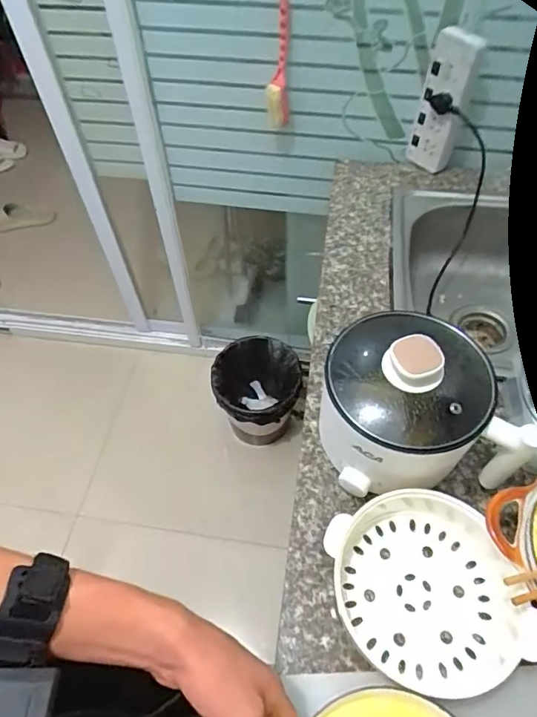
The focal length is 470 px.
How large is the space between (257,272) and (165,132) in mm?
855

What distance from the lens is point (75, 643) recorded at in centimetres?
30.3

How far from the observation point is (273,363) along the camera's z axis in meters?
1.384

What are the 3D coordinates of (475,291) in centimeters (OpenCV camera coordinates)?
(39.8, -12.9, 90.8)

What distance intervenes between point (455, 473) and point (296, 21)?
0.757m

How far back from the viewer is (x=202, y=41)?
865mm

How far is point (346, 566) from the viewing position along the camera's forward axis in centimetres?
48.6

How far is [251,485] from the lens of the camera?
1388 mm

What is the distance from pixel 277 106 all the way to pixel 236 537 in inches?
41.47

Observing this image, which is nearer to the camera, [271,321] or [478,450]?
[478,450]

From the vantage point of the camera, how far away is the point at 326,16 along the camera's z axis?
79.6cm

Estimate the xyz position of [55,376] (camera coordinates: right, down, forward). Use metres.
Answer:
(-0.748, 0.064, 1.652)

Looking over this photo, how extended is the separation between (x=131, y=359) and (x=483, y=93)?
126.3 centimetres

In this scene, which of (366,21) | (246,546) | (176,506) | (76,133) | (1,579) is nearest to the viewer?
(1,579)

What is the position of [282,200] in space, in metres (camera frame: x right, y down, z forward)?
(0.032, -0.362, 1.081)

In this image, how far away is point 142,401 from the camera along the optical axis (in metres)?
1.601

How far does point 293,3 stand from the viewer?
0.776 metres

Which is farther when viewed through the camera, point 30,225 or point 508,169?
point 30,225

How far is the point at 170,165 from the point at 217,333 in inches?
23.98

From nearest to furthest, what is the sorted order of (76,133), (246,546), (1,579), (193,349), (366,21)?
(1,579) < (366,21) < (76,133) < (246,546) < (193,349)

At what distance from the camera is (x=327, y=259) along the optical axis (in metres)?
0.766

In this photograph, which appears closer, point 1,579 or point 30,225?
point 1,579

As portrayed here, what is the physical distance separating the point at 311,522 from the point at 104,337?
130.6 centimetres
